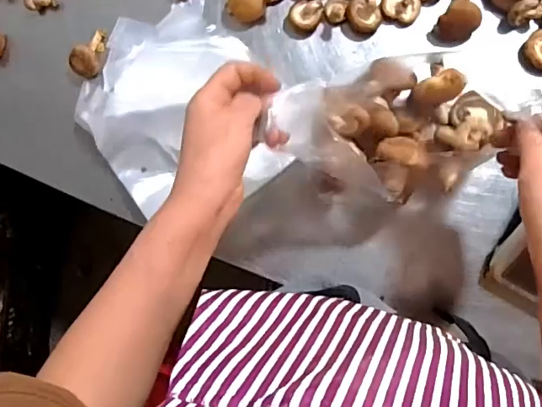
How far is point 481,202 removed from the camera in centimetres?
58.1

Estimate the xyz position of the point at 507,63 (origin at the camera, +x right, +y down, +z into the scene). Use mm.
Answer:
(278, -179, 569)

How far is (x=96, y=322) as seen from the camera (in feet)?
1.197

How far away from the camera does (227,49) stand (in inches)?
23.48

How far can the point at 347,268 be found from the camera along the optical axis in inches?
24.47

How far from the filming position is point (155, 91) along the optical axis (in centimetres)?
59.3

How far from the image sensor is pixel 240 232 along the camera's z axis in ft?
2.069

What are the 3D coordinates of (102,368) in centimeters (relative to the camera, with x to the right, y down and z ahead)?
(-12.9, 11.5, 35.4)

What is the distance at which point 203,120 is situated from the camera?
38.8 cm

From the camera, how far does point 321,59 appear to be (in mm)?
611

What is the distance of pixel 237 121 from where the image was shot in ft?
1.273

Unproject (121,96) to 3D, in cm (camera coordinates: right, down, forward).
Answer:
(-18.6, -13.1, 60.6)

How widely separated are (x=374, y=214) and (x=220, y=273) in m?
0.197

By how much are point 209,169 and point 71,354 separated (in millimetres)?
173
